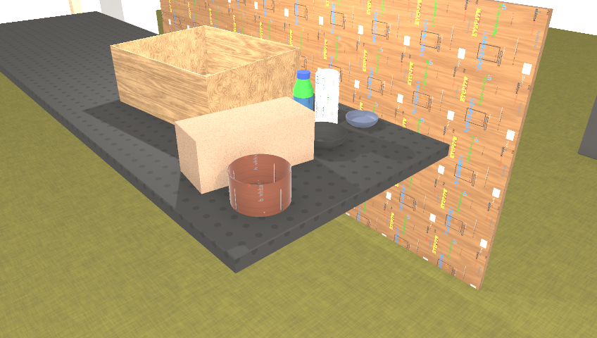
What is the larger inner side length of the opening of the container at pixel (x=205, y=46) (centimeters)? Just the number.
35.7
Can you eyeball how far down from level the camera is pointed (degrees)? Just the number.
29
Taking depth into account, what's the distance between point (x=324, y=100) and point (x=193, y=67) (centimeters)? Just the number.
52.0
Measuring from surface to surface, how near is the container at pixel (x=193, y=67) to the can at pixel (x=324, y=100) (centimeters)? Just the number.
11.8
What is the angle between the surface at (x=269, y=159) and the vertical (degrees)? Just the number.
0
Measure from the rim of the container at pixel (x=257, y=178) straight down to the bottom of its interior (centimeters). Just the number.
5.8
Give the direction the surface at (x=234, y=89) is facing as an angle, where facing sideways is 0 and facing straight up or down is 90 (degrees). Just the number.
0
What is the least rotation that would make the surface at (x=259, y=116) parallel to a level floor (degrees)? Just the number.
0
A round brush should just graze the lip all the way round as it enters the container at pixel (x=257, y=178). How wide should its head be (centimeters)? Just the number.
10.6
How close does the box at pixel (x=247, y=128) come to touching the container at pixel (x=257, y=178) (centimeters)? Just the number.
1.8
